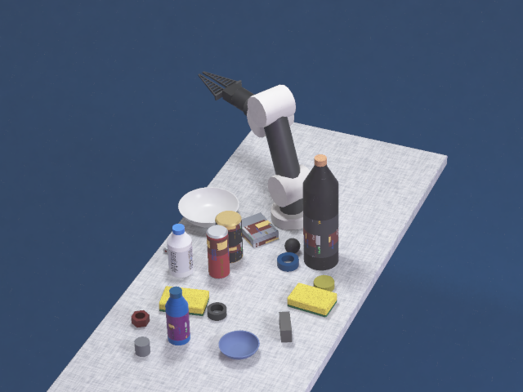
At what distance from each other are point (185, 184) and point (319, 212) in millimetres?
1693

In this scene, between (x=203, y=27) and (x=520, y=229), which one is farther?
(x=203, y=27)

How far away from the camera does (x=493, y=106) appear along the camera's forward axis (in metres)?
6.068

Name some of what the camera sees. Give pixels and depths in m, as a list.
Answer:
- bottle [177,318]: 3.919 m
- cylinder [142,346]: 3.921 m

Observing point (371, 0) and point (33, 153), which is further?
point (371, 0)

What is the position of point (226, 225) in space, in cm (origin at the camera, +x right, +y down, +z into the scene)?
(-8.6, 7.4, 414.6)

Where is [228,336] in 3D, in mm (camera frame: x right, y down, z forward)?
(-78, 332, 3963)

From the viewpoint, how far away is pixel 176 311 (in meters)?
3.909

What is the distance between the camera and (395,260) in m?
5.355

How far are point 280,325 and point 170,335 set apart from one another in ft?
0.856

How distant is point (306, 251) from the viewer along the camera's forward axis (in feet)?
13.704

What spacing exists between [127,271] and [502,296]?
3.872 feet

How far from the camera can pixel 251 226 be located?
4293 millimetres

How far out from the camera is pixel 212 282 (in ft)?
13.646

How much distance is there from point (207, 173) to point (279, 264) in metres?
1.625

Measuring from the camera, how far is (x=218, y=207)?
4.401 metres

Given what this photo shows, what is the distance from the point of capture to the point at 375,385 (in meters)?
4.884

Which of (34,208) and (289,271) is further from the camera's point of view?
(34,208)
